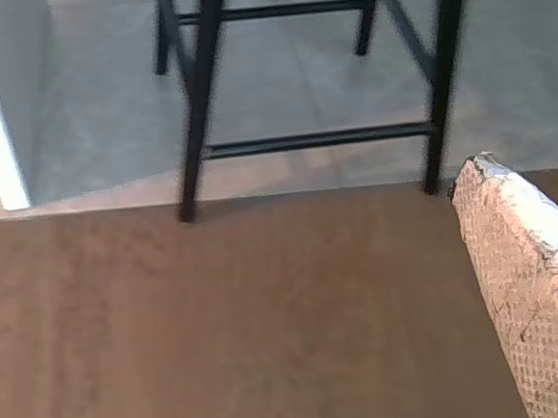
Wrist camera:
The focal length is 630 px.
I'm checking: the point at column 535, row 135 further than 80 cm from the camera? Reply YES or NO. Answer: YES.
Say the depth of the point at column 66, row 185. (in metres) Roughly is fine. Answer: 1.01 m.
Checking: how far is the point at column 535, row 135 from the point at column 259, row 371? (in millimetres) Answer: 664 mm.
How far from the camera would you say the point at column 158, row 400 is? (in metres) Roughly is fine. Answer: 0.80 m.
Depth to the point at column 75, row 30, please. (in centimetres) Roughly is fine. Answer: 129 cm.
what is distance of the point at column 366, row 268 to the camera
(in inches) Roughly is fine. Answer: 38 in.
